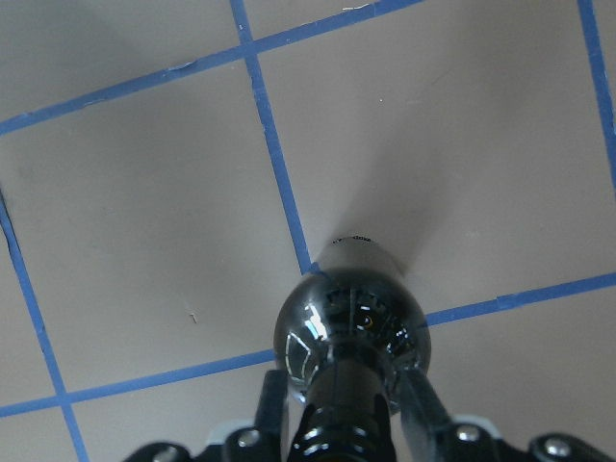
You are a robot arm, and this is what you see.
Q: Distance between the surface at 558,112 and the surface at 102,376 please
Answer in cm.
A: 42.5 centimeters
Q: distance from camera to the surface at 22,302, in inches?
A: 15.2 inches
